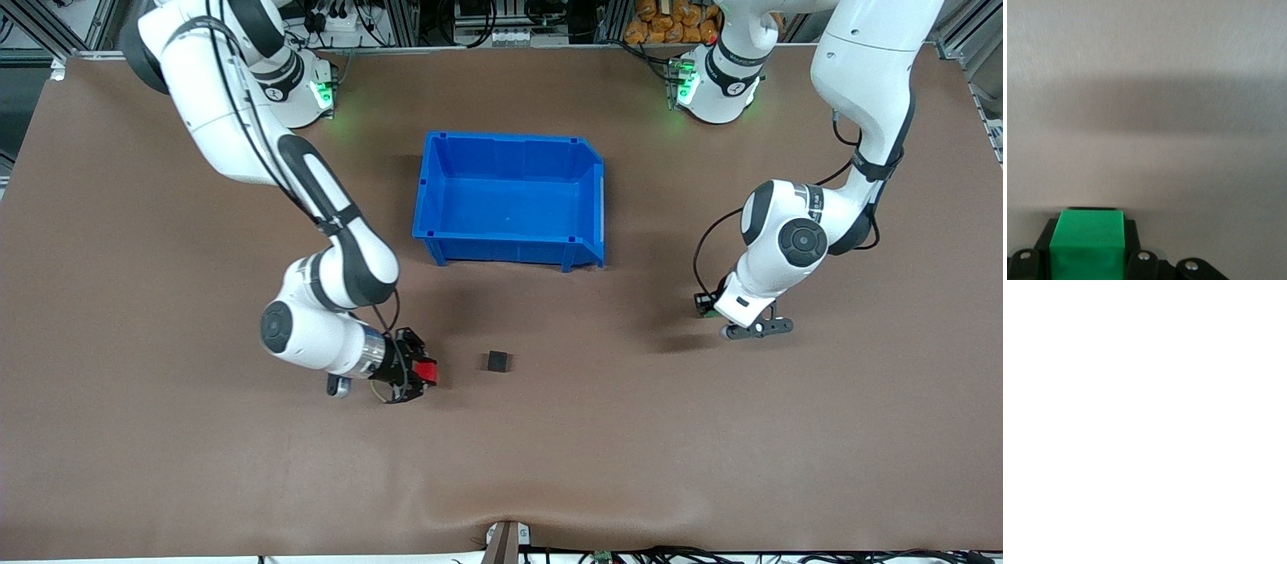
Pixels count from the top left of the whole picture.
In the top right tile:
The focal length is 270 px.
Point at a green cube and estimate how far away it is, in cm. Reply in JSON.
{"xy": [1088, 257], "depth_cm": 12.6}
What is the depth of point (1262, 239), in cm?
15.2
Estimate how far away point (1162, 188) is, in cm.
14.6
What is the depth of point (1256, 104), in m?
0.135
